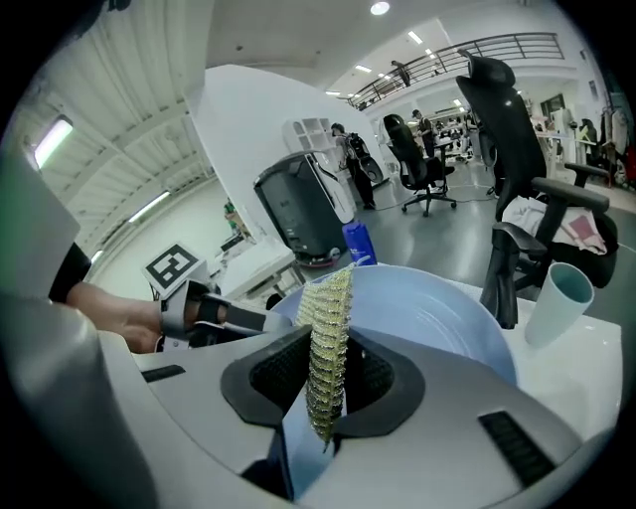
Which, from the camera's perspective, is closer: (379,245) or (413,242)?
(413,242)

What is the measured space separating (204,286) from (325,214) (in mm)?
1283

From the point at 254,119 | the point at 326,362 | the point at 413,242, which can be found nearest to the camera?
the point at 326,362

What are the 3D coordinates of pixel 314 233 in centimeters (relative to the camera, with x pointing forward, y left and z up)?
(131.3, 9.5, 18.0)

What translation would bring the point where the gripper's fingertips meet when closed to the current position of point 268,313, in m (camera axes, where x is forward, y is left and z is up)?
(0.052, 0.057, -0.016)

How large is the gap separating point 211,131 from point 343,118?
2815mm

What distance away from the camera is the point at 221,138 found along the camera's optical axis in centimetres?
110.6

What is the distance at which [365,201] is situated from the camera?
2.368m

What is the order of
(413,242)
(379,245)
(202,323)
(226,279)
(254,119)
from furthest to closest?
1. (254,119)
2. (379,245)
3. (413,242)
4. (226,279)
5. (202,323)

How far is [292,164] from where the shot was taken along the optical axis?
43.16 inches

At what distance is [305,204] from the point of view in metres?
1.226

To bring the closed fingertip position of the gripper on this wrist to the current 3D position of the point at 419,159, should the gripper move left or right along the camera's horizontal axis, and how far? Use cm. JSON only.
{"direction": "right", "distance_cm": 94.3}

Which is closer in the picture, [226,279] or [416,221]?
[226,279]

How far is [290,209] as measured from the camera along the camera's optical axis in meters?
1.271

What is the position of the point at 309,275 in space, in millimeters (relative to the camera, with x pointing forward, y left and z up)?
(1468, 156, -222)

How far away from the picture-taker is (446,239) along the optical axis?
108.0 centimetres

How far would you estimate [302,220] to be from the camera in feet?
4.171

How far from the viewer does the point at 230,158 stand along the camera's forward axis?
3.969 ft

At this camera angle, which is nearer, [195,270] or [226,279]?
[195,270]

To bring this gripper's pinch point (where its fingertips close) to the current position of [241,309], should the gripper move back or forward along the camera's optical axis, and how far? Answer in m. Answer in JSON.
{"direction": "forward", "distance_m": 0.038}

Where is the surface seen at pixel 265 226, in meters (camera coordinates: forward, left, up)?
(1.525, 0.634, 0.291)

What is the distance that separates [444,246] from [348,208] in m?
0.974

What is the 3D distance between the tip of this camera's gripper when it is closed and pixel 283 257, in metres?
0.698

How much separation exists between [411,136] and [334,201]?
0.987 m

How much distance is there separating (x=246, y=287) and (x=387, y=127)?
1.823 meters

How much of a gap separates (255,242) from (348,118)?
11.119 ft

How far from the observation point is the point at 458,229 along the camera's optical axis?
1089 mm
